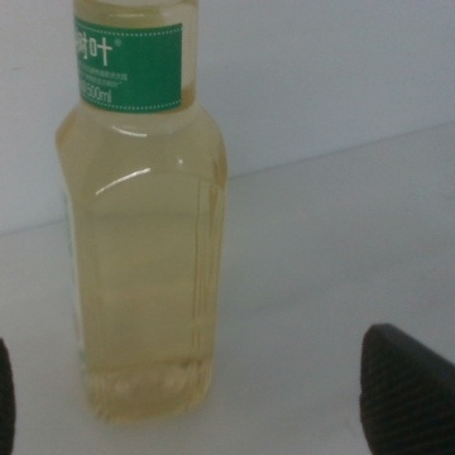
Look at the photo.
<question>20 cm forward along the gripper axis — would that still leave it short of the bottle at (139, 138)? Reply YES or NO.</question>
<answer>NO.</answer>
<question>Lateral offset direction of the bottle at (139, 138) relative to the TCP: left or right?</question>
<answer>left</answer>
